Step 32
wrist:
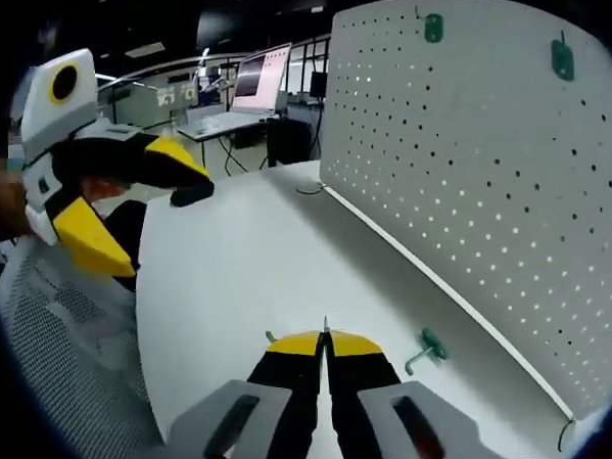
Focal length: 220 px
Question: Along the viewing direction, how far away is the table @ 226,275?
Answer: 259 mm

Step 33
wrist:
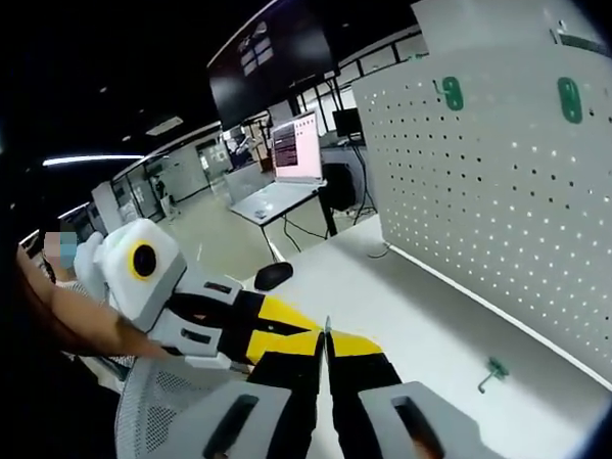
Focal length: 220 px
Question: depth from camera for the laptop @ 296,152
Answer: 750 mm

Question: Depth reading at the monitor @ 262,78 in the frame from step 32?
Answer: 580 mm

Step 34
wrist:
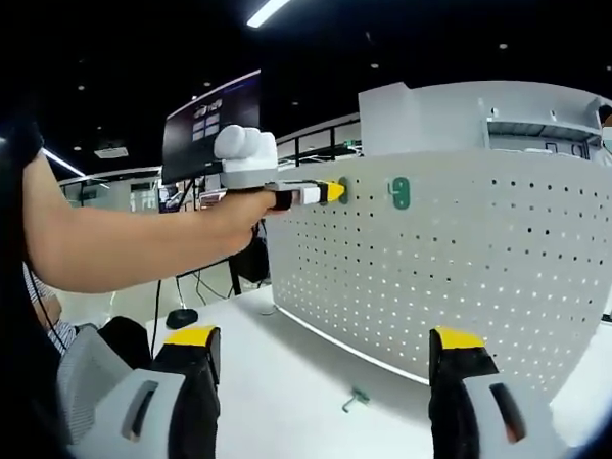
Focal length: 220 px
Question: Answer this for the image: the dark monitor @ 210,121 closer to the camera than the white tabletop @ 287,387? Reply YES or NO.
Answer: NO

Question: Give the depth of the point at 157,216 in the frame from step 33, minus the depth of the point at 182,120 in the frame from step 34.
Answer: 4192 mm

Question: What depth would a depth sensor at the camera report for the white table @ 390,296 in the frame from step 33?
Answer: 357 mm

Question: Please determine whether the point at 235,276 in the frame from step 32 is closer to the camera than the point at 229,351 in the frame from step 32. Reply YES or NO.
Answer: NO

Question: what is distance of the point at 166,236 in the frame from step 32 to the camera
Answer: 313 mm

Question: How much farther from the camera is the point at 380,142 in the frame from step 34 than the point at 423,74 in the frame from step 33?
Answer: 2472 mm

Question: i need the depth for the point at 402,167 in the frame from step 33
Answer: 338 mm

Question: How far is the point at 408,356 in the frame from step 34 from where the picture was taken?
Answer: 288 mm

